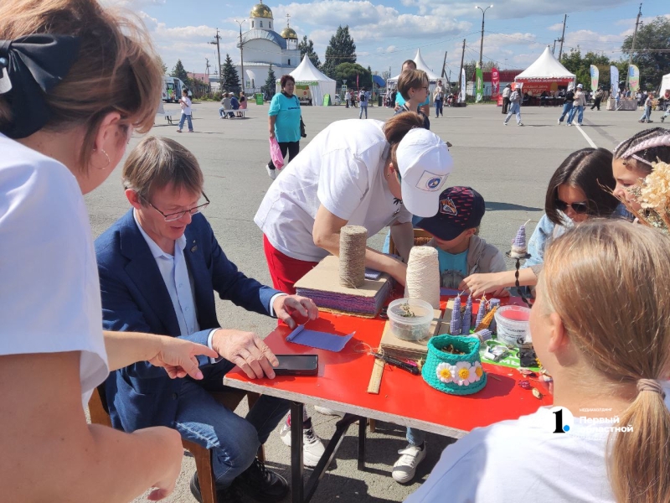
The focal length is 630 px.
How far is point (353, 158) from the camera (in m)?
1.886
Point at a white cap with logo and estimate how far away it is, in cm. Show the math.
Pixel: (423, 170)
Edges: (422, 127), (424, 217)
Span in the image = √((424 - 422)² + (217 - 127)²) = 90 px
True span ≈ 25.7 cm
Distance from the camera = focal length · true span / span in the image = 630 · 25.7 / 90 = 179.9 cm
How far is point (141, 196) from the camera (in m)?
1.671
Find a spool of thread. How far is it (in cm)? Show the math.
Pixel: (424, 276)
Edges: (421, 246), (434, 308)
Span in the image = √((434 - 421)² + (308 - 246)²) = 63 px
True span ≈ 17.6 cm
Distance from the camera = focal length · true span / span in the image = 630 · 17.6 / 63 = 176.0 cm
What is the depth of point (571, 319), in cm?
108.2
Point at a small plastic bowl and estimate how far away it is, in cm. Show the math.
Pixel: (410, 322)
Edges: (389, 308), (430, 328)
Span in the image = √((430 - 389)² + (328 - 308)²) = 46 px
True span ≈ 11.5 cm
Distance from the camera = focal length · true span / span in the image = 630 · 11.5 / 46 = 157.5 cm
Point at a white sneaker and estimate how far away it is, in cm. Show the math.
Pixel: (307, 445)
Edges: (282, 426), (320, 458)
Span in the image = √((320 - 282)² + (458 - 426)²) = 50 px
True span ≈ 16.3 cm
Distance from the camera = focal length · true span / span in the image = 630 · 16.3 / 50 = 205.4 cm
